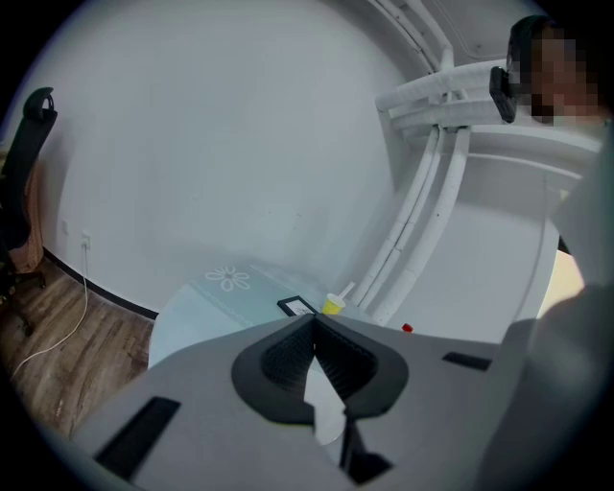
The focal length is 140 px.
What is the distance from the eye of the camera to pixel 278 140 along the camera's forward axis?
62.8 centimetres

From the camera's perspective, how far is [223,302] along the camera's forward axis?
0.33 meters

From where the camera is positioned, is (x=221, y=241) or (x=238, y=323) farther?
(x=221, y=241)

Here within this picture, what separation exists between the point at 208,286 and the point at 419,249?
2.739 feet

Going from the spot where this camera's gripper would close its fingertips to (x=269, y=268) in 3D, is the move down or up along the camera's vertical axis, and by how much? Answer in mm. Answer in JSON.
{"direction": "down", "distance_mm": 65}

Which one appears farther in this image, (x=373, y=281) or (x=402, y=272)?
(x=373, y=281)

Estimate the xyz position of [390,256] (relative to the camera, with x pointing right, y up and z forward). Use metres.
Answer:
(0.435, -0.068, 0.701)

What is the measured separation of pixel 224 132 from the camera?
51.8cm

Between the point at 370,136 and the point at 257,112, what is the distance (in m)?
0.72

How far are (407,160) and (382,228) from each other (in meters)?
0.64

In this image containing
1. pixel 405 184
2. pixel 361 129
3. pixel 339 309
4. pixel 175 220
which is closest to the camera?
pixel 339 309

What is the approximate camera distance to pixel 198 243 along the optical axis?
0.63m

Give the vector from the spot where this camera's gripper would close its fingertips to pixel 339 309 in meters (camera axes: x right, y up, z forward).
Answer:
(0.097, -0.170, 0.351)

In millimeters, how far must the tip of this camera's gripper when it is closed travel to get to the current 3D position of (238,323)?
281

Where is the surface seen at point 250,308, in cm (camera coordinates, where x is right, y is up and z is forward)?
(-15.6, -17.7, 36.1)

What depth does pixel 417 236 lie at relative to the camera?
0.64 metres

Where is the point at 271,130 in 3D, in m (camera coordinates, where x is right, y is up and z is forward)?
(-0.178, 0.558, 0.599)

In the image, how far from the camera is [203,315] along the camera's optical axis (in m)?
0.26

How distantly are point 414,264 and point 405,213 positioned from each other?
29.0 centimetres

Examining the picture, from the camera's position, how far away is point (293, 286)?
60.4cm

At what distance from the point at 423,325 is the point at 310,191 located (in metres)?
0.96

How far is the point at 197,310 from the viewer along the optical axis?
258mm

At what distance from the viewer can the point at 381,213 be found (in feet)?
3.40

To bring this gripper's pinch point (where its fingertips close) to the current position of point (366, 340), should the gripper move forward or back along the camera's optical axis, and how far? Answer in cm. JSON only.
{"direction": "back", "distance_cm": 4.6}

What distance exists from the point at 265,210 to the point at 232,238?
0.22m

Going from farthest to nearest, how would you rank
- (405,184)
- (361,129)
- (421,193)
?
(405,184) > (361,129) > (421,193)

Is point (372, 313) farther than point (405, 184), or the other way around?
point (405, 184)
